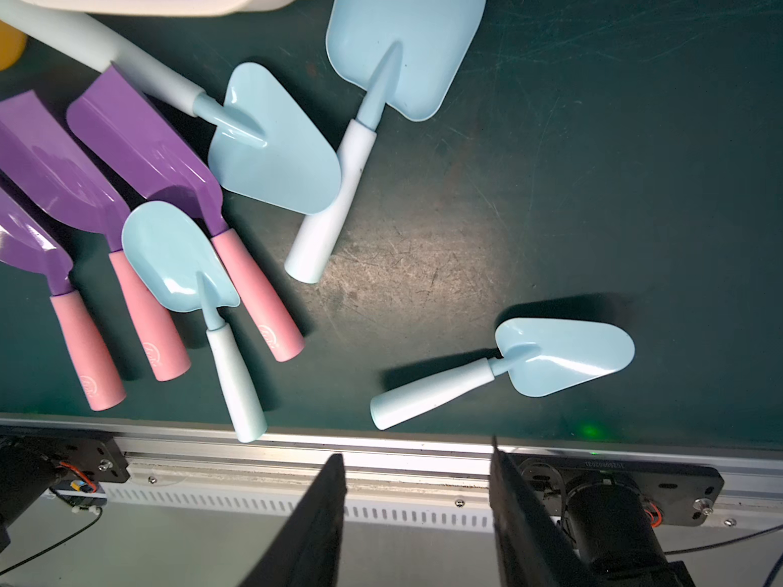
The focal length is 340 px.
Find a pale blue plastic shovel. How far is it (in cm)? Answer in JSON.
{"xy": [170, 253], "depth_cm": 24.9}
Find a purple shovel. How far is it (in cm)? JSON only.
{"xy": [8, 234], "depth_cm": 25.2}
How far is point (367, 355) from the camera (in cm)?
28.8
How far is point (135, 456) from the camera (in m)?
0.383
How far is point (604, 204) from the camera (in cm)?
21.6
